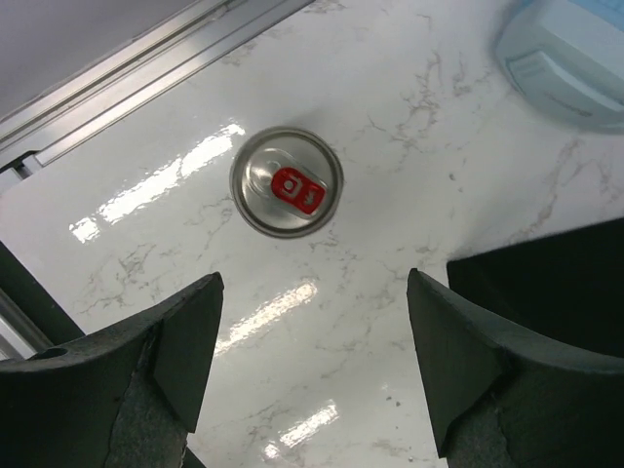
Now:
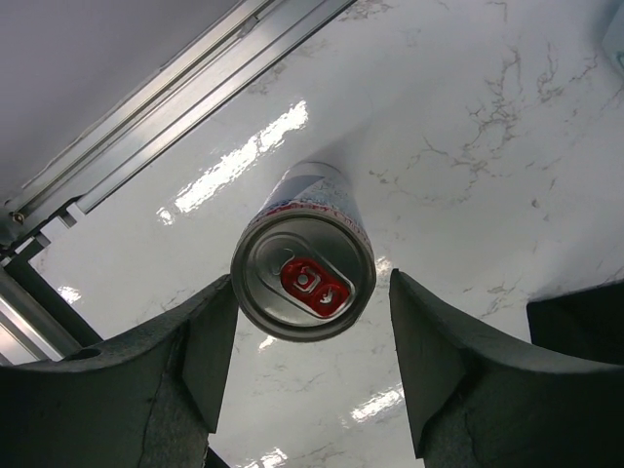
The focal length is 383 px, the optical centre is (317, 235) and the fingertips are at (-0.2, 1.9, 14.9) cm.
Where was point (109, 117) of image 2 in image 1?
[75, 79]
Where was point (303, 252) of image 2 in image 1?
[287, 163]
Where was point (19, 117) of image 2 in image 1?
out of view
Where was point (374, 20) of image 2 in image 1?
[332, 16]
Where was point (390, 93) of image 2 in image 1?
[343, 76]
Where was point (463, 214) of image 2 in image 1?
[397, 182]
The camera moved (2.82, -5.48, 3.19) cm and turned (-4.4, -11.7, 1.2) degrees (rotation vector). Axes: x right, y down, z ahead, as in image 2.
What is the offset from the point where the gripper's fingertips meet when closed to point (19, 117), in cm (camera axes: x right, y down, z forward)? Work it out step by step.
Same point in image 1: out of view, so can't triangulate
Depth by eye ≈ 22.2 cm
Right of the camera ≈ -17.5 cm
Down from the camera ≈ -6.9 cm
Offset = (right, down, depth) − fingertips = (-17.5, -6.9, 22.2) − (-0.2, 1.9, 14.9) = (-17.3, -8.8, 7.3) cm
Would the fingertips close on that exact spot? no
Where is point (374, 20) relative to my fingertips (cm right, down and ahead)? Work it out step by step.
Same point in image 1: (332, 16)
Lens distortion: small
Without the rotation = (332, 16) rotated by (4.4, 11.7, -1.2) degrees = (410, -33)
Disparity in y = -33 − 20 = -53 px
Pixels from centre = -33 − 235 = -268 px
Depth = (focal length × move down − pixels from centre × move ahead) / disparity = (383 × (-5.48) − (-268) × 3.19) / (-53) = (-2098.84 − (-854.92)) / (-53) = -1243.92 / (-53) = 23.5 cm
Right of the camera ≈ 3.6 cm
Down from the camera ≈ -13.4 cm
Offset = (right, down, depth) − fingertips = (3.6, -13.4, 23.5) − (-0.2, 1.9, 14.9) = (3.8, -15.3, 8.6) cm
Would the fingertips close on that exact spot? no
